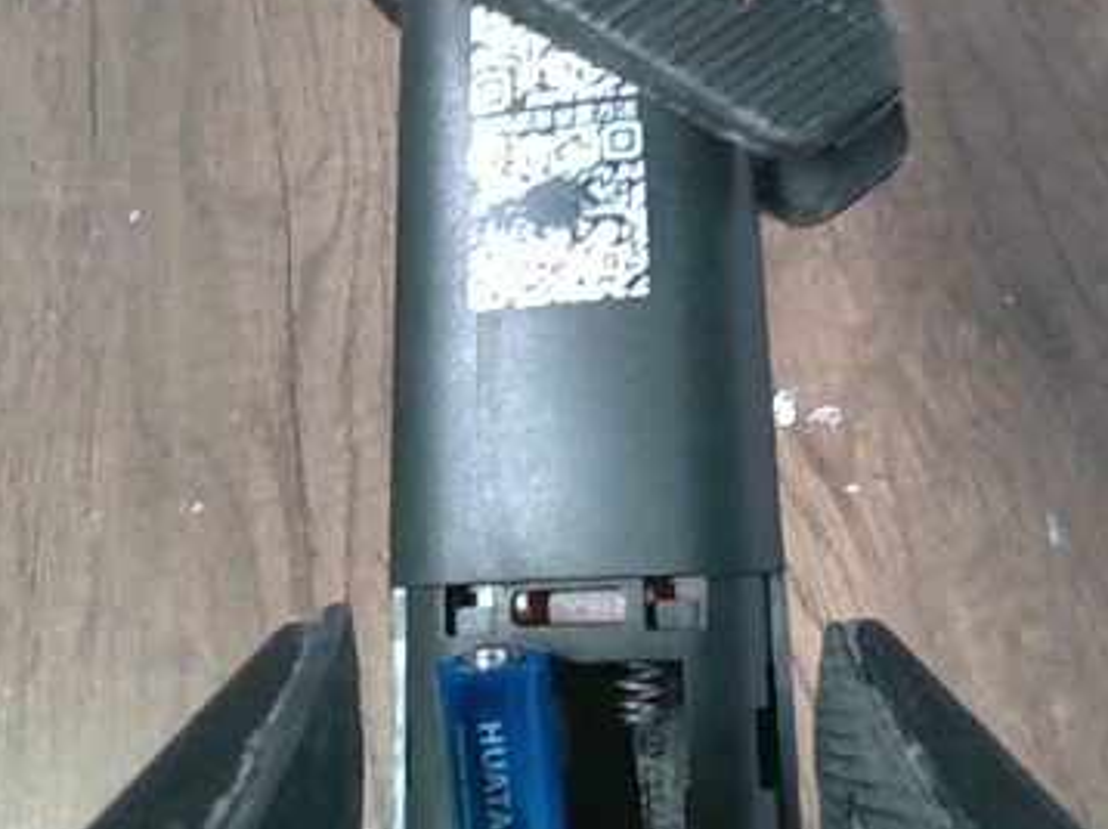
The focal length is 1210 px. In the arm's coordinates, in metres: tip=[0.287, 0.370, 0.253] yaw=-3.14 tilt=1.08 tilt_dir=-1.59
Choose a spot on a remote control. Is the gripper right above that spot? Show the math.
Remote control: at (580, 292)
Spot straight below the gripper: (627, 755)
Error right in the image ≈ -0.006 m
Error up in the image ≈ 0.039 m
Image right, in the arm's axes = (cos(yaw), sin(yaw)) = (cos(-3.14), sin(-3.14)) = (-1.000, -0.002)
Image up, in the arm's axes = (-sin(yaw), cos(yaw)) = (0.002, -1.000)
Move = error right · image right + error up · image up = -0.006 · (-1.000, -0.002) + 0.039 · (0.002, -1.000) = (0.006, -0.039) m
Target = tip + move = (0.287, 0.370) + (0.006, -0.039) = (0.293, 0.331) m
Length of the move = √(0.006² + (-0.039)²) = 0.039 m
Lined up (within 0.02 m)? 0.039 ≥ 0.02, so no
